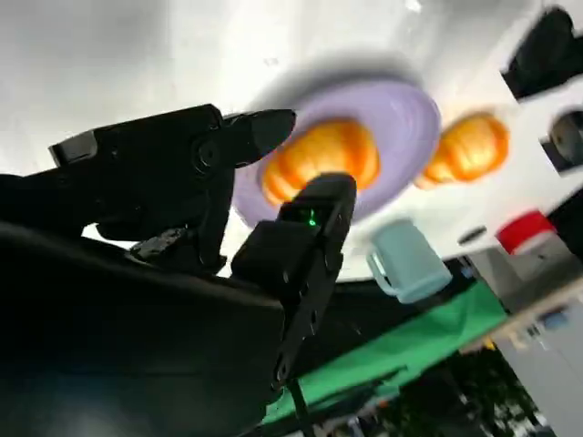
Depth ordering question: the point at 486,299 in front of the point at 42,59 relative to the camera?
=> No
Which is closer to the camera if you compare the point at 556,317 and the point at 465,37?
=> The point at 465,37
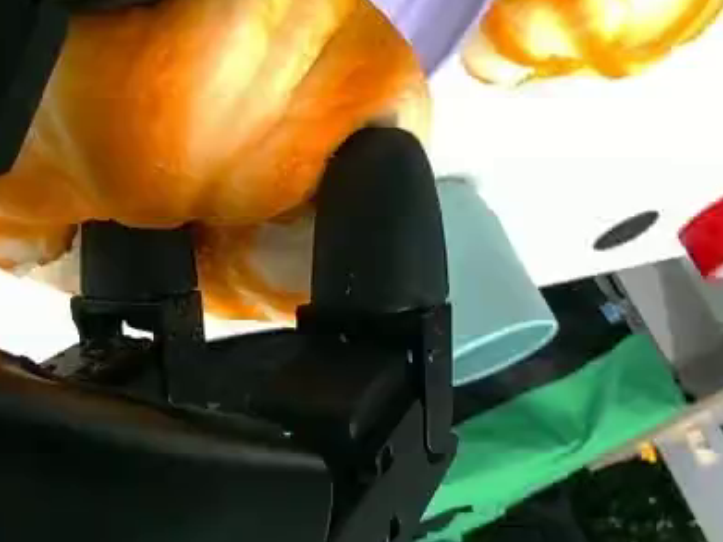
Depth ordering question: the point at 614,110 in front of the point at 694,441 relative to the camera?
=> Yes
Which is closer to the camera if you compare the point at 572,370 and the point at 43,346?
=> The point at 43,346
